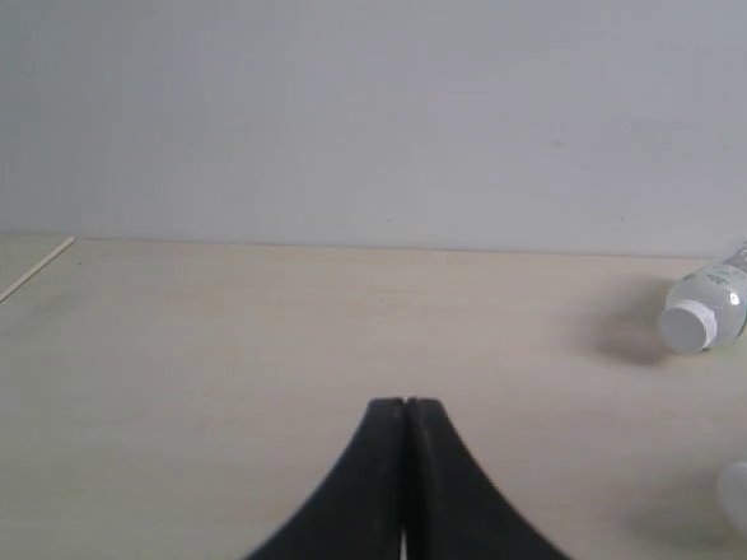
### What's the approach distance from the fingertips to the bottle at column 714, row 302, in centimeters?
35.9 cm forward.

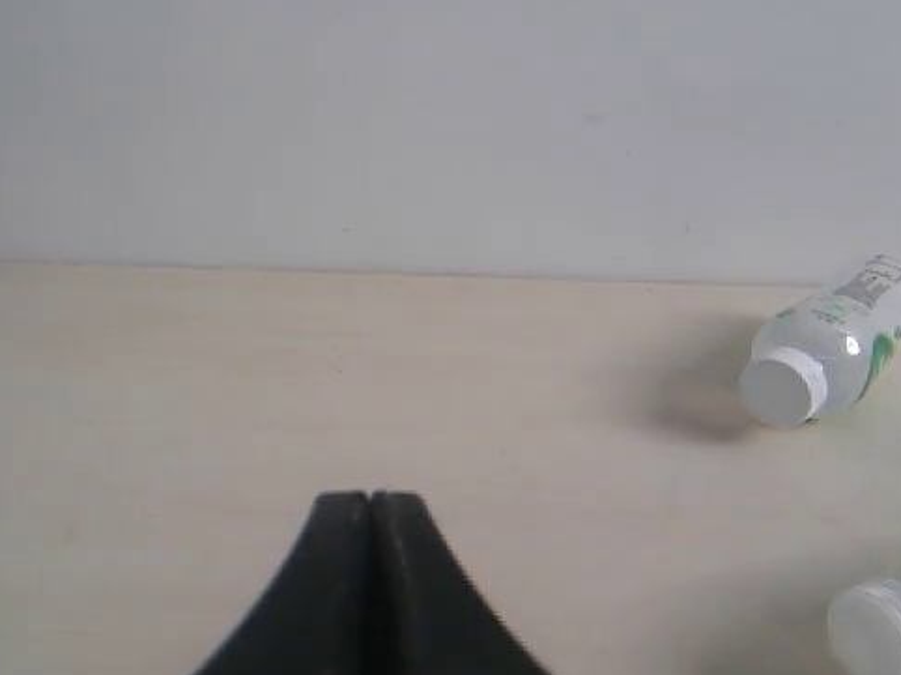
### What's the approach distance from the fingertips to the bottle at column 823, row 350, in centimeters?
35.9 cm forward.

